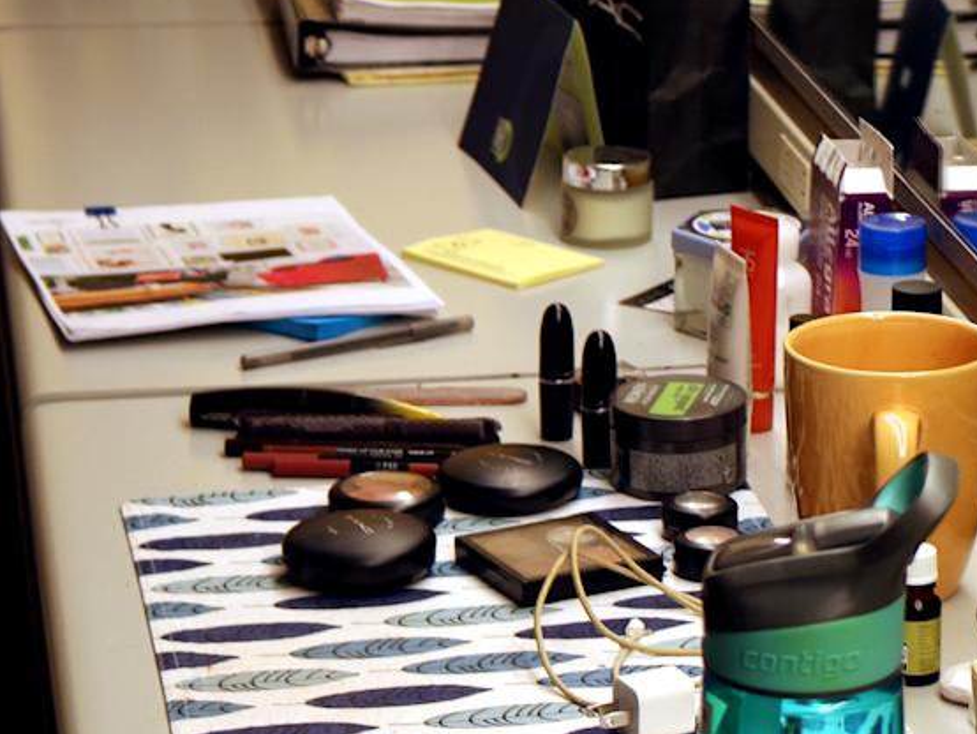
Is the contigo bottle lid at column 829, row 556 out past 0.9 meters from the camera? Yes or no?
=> yes
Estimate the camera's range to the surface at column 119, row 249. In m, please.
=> approx. 2.036 meters
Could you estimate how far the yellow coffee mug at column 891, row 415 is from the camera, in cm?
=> approx. 162.8 centimeters
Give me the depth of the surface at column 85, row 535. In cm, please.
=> approx. 169.9 centimeters
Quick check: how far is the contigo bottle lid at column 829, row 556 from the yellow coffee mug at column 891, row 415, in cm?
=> approx. 28.5 centimeters
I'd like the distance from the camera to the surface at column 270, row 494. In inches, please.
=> approx. 69.0 inches
